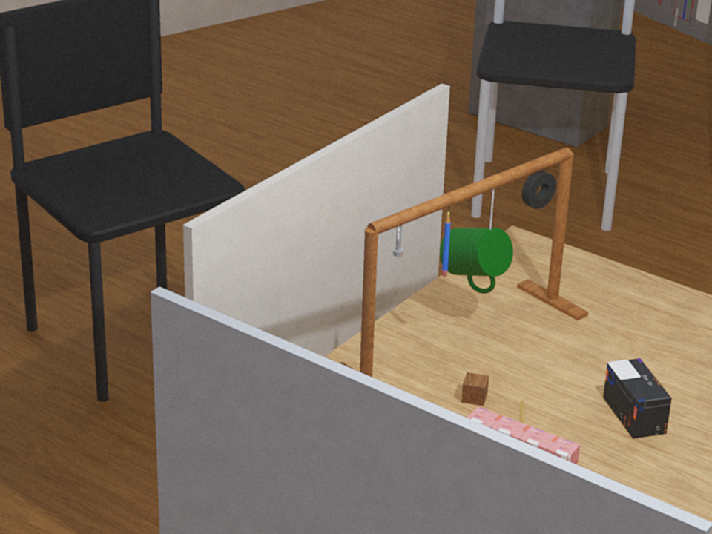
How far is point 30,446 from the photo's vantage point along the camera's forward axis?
12.178 ft

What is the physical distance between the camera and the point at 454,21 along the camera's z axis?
6138 mm

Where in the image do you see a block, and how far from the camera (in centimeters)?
(475,389), 281.6 centimeters

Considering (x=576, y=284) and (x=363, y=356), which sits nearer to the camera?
(x=363, y=356)

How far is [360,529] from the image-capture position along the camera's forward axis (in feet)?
7.91

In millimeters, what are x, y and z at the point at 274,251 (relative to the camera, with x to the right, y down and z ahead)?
(-152, -30, 3048)

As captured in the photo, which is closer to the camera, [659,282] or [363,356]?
[363,356]

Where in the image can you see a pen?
[446, 246]

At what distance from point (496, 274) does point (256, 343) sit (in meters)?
0.69

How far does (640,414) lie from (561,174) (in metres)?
0.51

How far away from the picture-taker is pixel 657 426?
2758mm

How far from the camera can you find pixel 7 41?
3.75 m

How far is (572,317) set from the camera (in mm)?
3095

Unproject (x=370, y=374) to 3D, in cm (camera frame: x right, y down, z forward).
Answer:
(2.5, 18.7, 284.3)

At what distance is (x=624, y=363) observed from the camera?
282.5cm

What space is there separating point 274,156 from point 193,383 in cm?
262.0

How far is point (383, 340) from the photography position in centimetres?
300.7

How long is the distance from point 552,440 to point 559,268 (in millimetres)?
508

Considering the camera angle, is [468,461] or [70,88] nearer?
[468,461]
